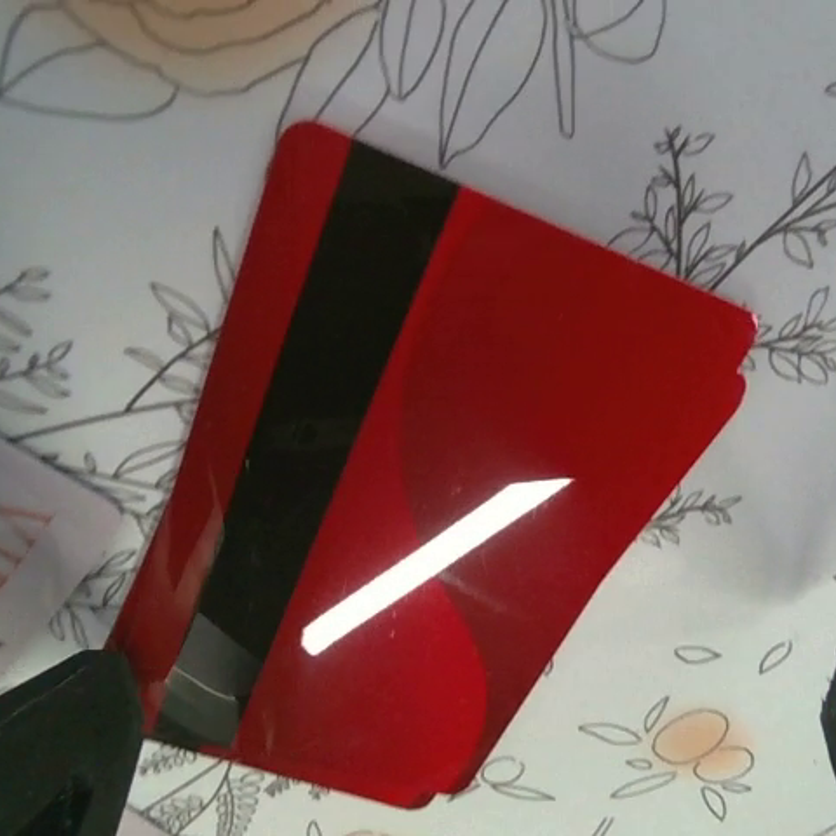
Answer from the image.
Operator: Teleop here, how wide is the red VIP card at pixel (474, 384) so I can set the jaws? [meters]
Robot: About 0.055m
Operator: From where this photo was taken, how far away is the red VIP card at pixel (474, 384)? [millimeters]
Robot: About 85mm
